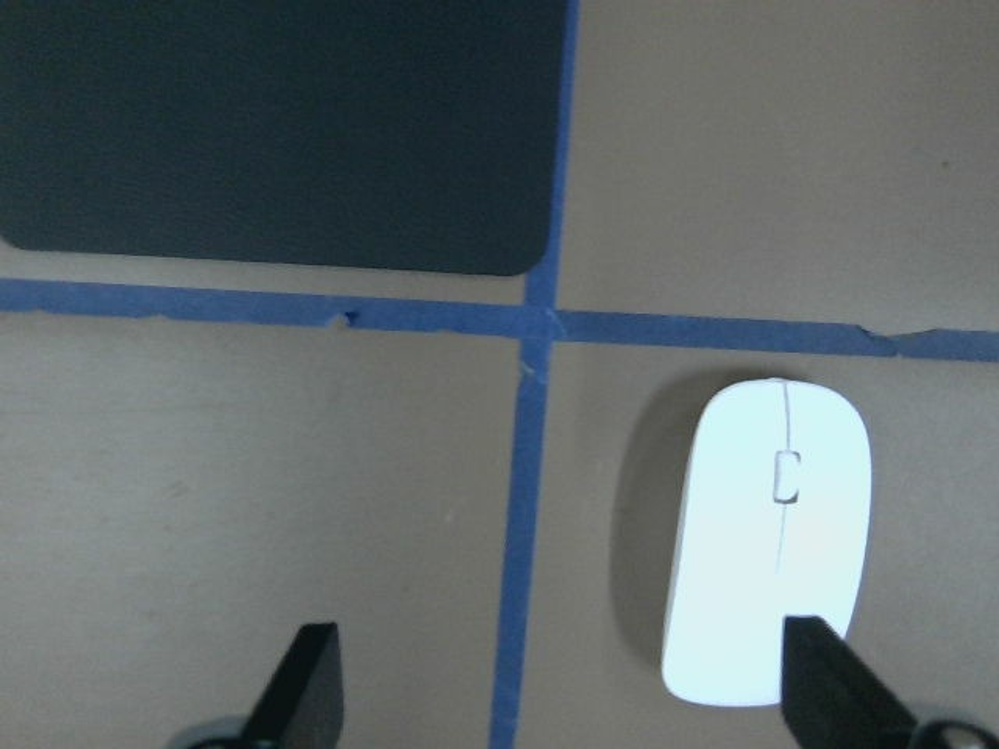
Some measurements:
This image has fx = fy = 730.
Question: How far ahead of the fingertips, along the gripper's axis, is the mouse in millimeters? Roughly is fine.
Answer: Approx. 61 mm.

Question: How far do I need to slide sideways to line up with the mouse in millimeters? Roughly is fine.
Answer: 70 mm to the right, more or less.

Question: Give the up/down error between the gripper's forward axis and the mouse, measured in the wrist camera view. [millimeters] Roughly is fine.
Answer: 11 mm up.

